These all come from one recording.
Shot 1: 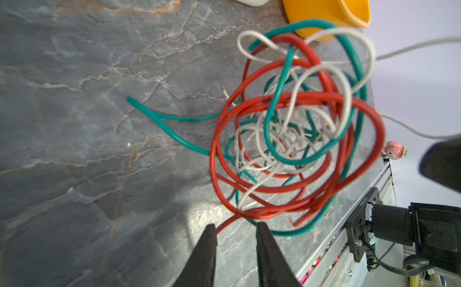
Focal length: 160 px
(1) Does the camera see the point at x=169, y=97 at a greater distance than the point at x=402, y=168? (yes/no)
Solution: no
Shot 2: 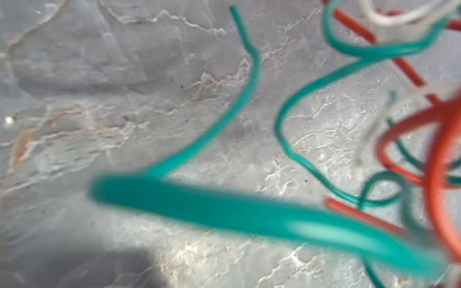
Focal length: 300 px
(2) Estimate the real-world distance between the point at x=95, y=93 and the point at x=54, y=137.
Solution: Somewhere around 1.8 centimetres.
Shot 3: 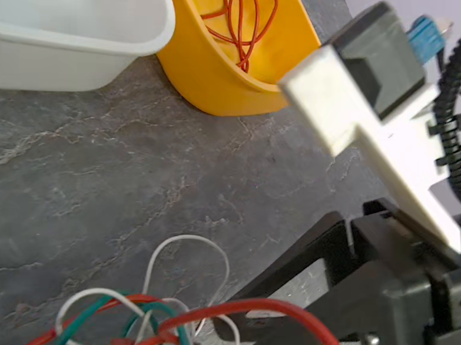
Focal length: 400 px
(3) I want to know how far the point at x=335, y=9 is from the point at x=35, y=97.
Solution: It's about 51.6 centimetres.
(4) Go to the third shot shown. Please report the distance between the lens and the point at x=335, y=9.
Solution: Somewhere near 67.1 centimetres.
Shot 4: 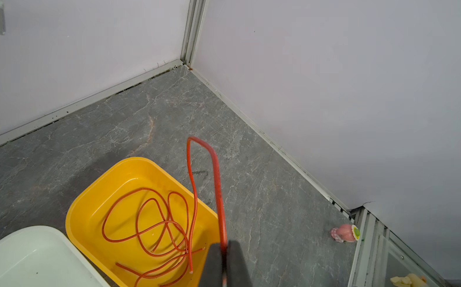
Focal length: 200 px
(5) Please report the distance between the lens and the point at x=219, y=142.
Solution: The depth is 53.7 centimetres.
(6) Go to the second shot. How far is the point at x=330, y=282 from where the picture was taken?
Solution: 17.3 centimetres or so.
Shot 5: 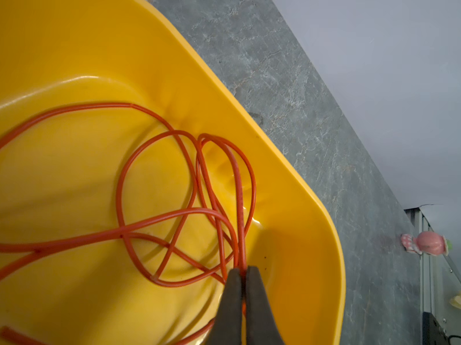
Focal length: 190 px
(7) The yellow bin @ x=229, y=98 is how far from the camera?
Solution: About 12.6 centimetres.
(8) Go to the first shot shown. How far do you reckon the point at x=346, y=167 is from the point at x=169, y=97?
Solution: Approximately 12.0 centimetres.
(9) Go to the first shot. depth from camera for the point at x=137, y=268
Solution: The depth is 9.8 centimetres.
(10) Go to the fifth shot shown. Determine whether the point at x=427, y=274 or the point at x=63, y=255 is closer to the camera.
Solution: The point at x=63, y=255 is in front.
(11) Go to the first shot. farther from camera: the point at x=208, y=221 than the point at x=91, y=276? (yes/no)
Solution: yes
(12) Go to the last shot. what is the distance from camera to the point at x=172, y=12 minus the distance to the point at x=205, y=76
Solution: Approximately 8.8 centimetres.
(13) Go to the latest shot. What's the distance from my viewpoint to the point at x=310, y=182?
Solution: Depth: 25.4 centimetres.
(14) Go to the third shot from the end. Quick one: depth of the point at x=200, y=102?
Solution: Approximately 35.3 centimetres.
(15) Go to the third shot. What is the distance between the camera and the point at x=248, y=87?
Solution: The point at x=248, y=87 sits about 32.6 centimetres away.
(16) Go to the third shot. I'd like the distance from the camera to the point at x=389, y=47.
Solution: Looks like 13.4 centimetres.
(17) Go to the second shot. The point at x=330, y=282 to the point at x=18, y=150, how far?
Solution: They're about 16.3 centimetres apart.
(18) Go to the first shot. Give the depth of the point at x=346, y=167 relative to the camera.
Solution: I'd estimate 8.4 centimetres.
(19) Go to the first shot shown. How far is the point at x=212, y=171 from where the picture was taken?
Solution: Roughly 9.4 centimetres.
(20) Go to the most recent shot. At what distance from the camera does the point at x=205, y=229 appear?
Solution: Somewhere near 15.9 centimetres.
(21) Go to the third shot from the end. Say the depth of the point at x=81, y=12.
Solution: The camera is 33.8 centimetres from the point at x=81, y=12.
